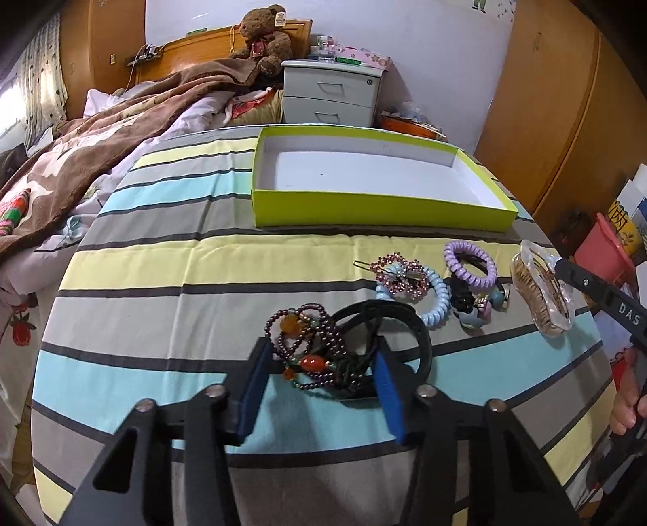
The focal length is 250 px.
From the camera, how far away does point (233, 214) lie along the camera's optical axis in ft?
0.642

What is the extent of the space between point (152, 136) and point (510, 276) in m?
0.764

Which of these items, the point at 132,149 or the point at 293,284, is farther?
the point at 132,149

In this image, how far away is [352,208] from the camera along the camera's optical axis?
185 mm

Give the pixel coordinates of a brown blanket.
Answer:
(101, 138)

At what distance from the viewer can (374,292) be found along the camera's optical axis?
162 mm

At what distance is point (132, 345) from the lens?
0.392 ft

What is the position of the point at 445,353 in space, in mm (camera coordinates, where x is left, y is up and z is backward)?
(-79, -48, -139)

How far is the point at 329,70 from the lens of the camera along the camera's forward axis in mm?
711

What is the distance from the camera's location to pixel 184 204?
0.662ft

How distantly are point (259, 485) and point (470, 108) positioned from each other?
1620mm

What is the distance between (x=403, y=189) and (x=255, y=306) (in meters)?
0.198

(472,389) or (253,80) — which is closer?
(472,389)

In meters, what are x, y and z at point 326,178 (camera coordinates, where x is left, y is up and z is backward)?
(-0.006, 0.102, -0.240)

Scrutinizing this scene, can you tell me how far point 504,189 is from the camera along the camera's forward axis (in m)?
0.308

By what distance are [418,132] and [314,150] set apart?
1053 millimetres

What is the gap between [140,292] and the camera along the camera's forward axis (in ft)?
0.468

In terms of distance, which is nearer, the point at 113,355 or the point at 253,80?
the point at 113,355
